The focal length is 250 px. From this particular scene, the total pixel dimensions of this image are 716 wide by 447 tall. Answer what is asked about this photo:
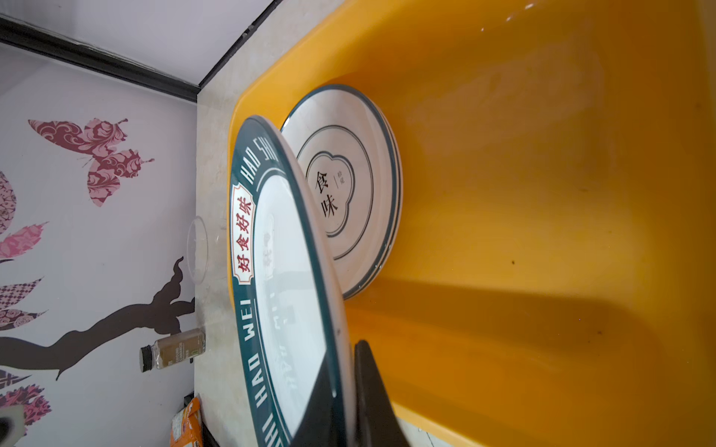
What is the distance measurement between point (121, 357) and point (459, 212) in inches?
29.35

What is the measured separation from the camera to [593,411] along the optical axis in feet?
0.371

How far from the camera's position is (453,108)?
0.190 meters

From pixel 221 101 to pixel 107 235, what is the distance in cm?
37.0

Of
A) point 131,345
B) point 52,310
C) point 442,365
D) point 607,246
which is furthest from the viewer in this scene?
point 131,345

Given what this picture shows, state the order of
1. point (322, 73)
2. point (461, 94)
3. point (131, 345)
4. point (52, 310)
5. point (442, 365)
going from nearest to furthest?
point (442, 365) → point (461, 94) → point (322, 73) → point (52, 310) → point (131, 345)

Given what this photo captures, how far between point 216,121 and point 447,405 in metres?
0.579

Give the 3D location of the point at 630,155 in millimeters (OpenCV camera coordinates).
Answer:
(145, -27, 128)

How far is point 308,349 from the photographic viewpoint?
0.461 ft

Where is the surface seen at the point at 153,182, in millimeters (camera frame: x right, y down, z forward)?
(-467, -67, 604)

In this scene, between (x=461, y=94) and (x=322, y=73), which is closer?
(x=461, y=94)

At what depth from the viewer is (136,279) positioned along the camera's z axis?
574mm

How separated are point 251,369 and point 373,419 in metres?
0.183

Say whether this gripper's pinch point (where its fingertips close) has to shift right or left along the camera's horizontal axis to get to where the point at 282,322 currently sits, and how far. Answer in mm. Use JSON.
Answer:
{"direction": "left", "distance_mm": 44}

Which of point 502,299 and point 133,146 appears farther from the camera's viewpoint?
point 133,146

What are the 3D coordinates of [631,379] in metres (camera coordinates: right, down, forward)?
(0.131, 0.072, 0.116)

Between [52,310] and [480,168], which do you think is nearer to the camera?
[480,168]

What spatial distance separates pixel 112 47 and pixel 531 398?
0.820 meters

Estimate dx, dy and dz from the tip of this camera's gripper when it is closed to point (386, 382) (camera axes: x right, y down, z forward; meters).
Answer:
(0.025, 0.051, 0.065)

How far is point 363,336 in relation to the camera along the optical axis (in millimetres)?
220

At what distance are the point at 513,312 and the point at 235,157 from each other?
0.209 meters

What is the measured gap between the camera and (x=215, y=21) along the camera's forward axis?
0.461 metres

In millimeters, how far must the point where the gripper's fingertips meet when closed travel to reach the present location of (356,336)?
138

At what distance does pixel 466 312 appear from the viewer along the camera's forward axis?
0.593 feet

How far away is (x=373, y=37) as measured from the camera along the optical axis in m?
0.195

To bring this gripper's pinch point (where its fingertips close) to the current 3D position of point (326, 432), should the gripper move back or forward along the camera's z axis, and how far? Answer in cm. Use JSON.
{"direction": "back", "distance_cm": 3.7}

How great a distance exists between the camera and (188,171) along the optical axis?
25.79 inches
